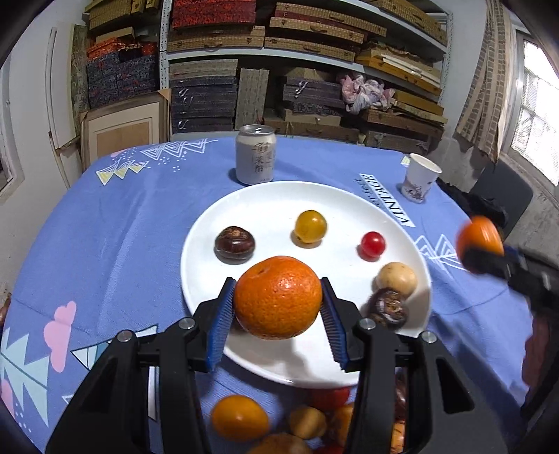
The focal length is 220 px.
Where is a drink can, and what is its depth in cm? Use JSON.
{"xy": [255, 144], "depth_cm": 30.1}
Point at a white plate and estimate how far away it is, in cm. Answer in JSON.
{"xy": [268, 209], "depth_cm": 28.3}
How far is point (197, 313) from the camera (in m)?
0.088
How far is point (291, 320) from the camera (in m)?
0.092
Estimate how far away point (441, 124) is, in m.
1.117
